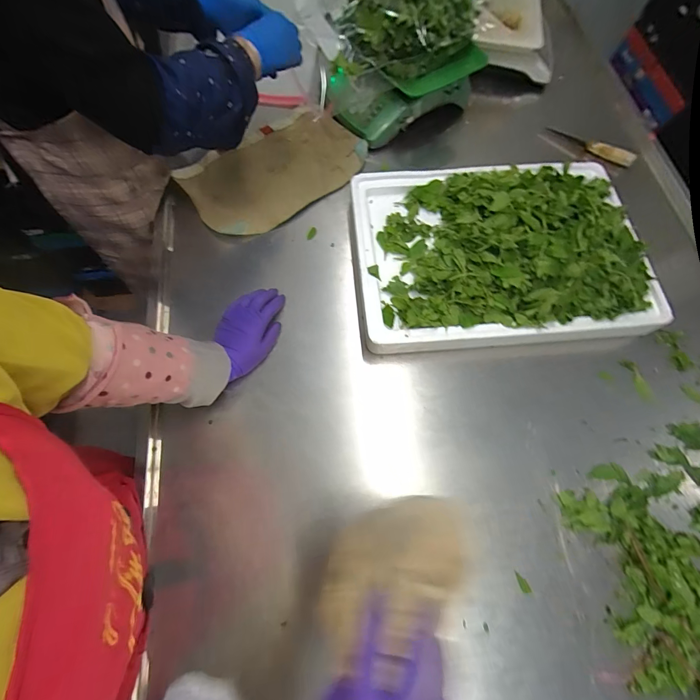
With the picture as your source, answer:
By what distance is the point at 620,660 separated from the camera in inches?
18.00

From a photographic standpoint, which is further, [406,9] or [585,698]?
[406,9]

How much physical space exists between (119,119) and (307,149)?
426 millimetres

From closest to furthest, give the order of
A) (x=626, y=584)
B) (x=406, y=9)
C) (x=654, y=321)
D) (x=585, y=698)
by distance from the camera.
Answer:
(x=585, y=698)
(x=626, y=584)
(x=654, y=321)
(x=406, y=9)

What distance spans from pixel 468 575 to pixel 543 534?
0.411ft

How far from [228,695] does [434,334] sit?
1.826ft

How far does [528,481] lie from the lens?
1.781 feet

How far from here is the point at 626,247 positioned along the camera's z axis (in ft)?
2.005

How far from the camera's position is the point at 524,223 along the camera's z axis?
60.1cm

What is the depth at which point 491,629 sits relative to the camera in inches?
18.69

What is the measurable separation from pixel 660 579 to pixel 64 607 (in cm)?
67.1

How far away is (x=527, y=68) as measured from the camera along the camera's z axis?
81.3 cm

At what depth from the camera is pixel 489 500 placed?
532 mm

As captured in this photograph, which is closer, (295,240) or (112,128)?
(112,128)

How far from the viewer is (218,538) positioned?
1.649 ft

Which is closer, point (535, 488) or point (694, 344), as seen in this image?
point (535, 488)

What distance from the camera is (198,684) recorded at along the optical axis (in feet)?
1.450

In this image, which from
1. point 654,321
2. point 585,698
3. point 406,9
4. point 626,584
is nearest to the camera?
point 585,698

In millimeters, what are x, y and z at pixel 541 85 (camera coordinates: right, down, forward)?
(479, -661, 881)

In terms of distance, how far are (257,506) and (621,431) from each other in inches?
23.15

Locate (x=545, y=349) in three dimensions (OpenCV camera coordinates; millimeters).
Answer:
(358, -1, 645)

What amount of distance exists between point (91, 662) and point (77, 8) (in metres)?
0.549

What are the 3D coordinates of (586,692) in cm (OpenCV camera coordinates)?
(29.7, 43.1, 44.3)
